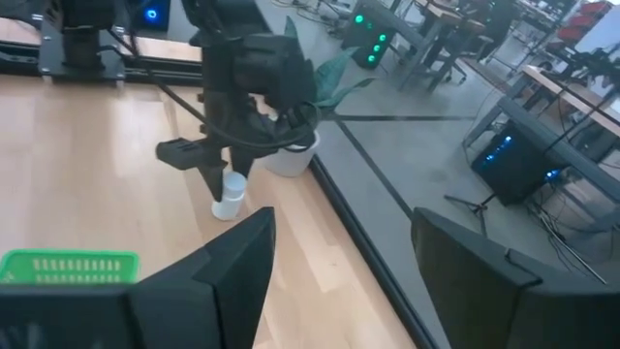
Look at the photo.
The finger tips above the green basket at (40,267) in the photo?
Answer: Yes.
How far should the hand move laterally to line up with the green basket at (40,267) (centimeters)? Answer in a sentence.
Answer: Taken left-right from the claw, the green basket at (40,267) is located 29.2cm left.
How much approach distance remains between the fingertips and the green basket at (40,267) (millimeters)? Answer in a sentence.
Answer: Looking down the gripper's axis, the fingertips are behind the green basket at (40,267) by 174mm.
